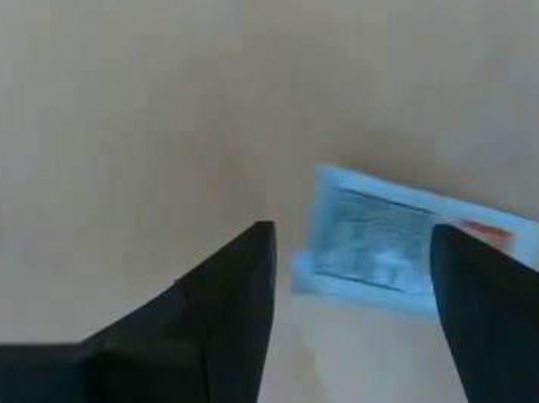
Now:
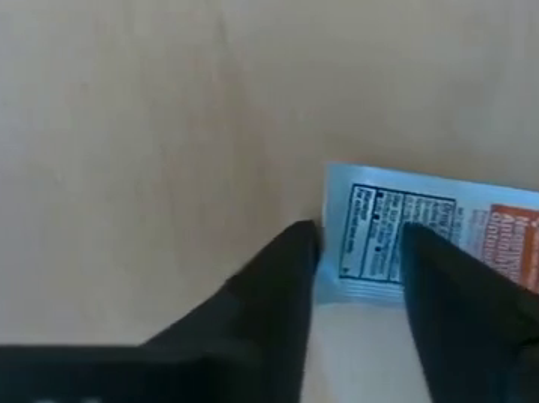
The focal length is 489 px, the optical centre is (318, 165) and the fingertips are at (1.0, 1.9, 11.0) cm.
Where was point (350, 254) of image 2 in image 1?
[331, 253]
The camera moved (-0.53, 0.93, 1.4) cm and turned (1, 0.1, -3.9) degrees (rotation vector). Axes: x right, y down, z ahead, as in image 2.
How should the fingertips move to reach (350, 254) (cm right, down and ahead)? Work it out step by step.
Same point in image 1: (331, 253)
Lens distortion: small
With the camera's turn undone = (331, 253) rotated by (-1, -0.1, 3.9) degrees = (324, 262)
Parallax in x = 324 - 350 = -26 px
Pixels from centre = 324 - 318 = 6 px
Depth = (focal length * move right - pixels from centre * move ahead) / parallax = (489 * (-0.53) - 6 * 1.4) / (-26) = (-259.17 - 8.4) / (-26) = -267.57 / (-26) = 10.3 cm
Right of the camera = (x - centre x) * depth / focal length = (350 - 318) * 10.3 / 489 = 0.7 cm
Down from the camera = (y - centre y) * depth / focal length = (254 - 165) * 10.3 / 489 = 1.9 cm
From the fingertips = (right, down, depth) - fingertips = (0.7, 1.9, 10.3) - (1.0, 1.9, 11.0) = (-0.3, 0.0, -0.7) cm
Would the fingertips close on that exact spot? yes
